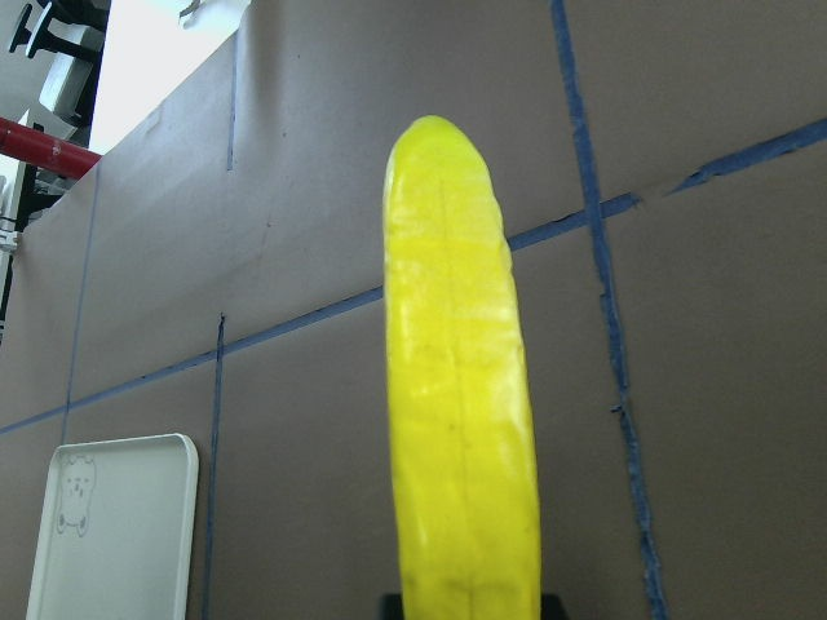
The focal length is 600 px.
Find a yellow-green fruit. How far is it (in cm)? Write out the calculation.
Location: (463, 459)
Edges: (388, 373), (523, 365)
Size in the image = √((523 - 388)² + (373 - 365)²) = 135 px
Real size ≈ 2.9 cm
Distance from the camera = focal length · real size / size in the image = 600 · 2.9 / 135 = 12.9 cm
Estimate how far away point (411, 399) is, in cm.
12.2
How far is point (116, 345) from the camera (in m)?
0.771
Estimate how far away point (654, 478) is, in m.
0.293
